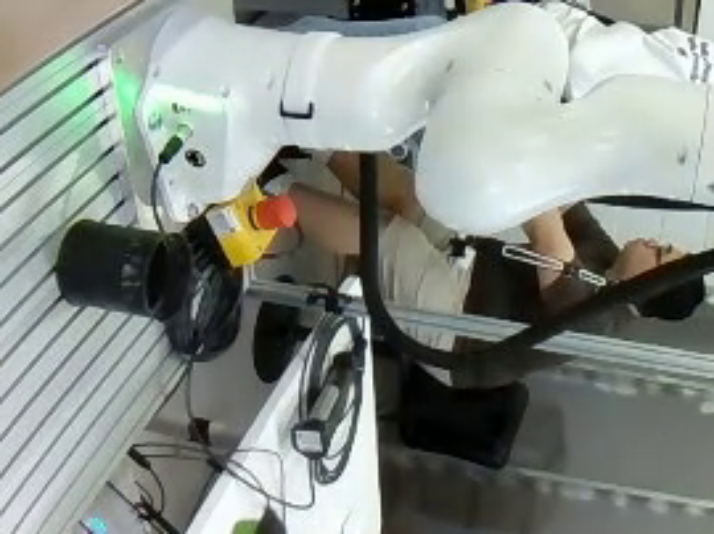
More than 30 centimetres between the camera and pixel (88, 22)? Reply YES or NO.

YES.

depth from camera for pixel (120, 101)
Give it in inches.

34.9 inches.

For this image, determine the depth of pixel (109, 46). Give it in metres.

0.869 metres.

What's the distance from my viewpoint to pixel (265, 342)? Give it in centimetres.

131.8 centimetres.

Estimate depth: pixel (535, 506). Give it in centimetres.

319.5 centimetres.

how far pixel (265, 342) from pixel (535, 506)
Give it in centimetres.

214.0 centimetres.

